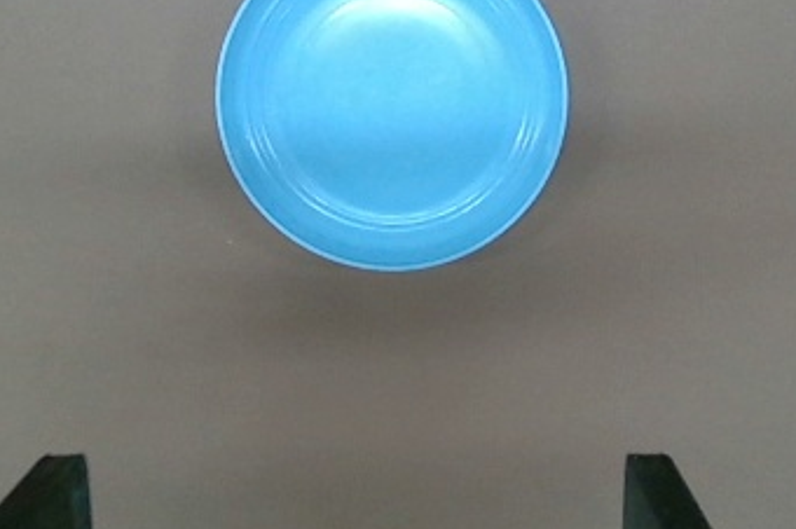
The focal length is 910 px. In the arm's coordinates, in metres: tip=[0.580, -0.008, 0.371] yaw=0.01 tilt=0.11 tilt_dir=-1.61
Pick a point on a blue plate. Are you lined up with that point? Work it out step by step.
Blue plate: pixel (392, 73)
Where the gripper would land: (402, 111)
Offset right in the picture: about -0.006 m
Offset up in the picture: about 0.023 m
Picture right, in the arm's axes = (cos(yaw), sin(yaw)) = (cos(0.01), sin(0.01)) = (1.000, 0.010)
Picture up, in the arm's axes = (-sin(yaw), cos(yaw)) = (-0.010, 1.000)
Move = offset right * picture right + offset up * picture up = -0.006 * (1.000, 0.010) + 0.023 * (-0.010, 1.000) = (-0.006, 0.023) m
Target = tip + move = (0.580, -0.008) + (-0.006, 0.023) = (0.574, 0.015) m
Length of the move = sqrt((-0.006)^2 + 0.023^2) = 0.024 m
Lined up (within 0.02 m)? 0.024 >= 0.02, so no
